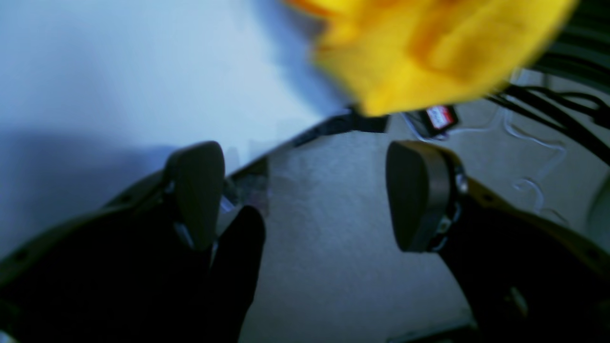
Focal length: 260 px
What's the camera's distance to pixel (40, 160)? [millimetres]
About 165 millimetres.
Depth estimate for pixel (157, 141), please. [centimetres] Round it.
About 16 centimetres.
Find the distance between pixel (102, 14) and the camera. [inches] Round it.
About 5 inches.
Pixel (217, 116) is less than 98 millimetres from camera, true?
No.
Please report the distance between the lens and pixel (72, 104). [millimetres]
About 145 millimetres.
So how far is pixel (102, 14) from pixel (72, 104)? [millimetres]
About 55 millimetres.
